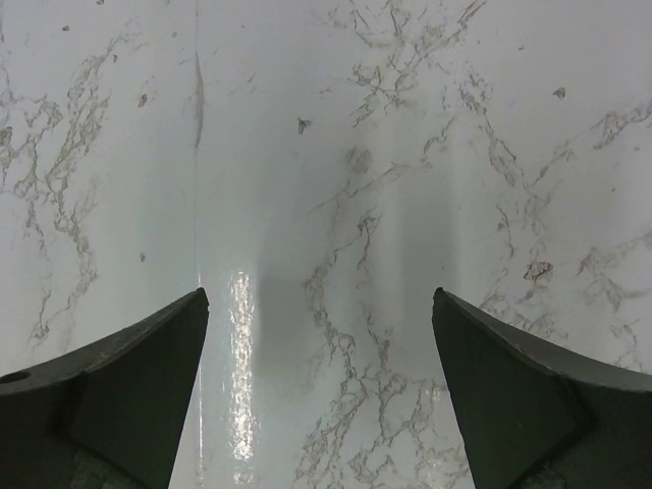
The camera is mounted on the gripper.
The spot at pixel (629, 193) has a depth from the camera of 17.6 centimeters.
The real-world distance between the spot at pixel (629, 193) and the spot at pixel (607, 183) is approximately 1.0 centimeters.
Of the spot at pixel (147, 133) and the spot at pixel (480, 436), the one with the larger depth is the spot at pixel (147, 133).
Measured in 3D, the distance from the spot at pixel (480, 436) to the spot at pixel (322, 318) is 9.3 centimeters.
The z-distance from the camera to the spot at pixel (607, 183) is 17.7 centimeters.
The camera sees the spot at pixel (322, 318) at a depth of 18.7 centimeters.
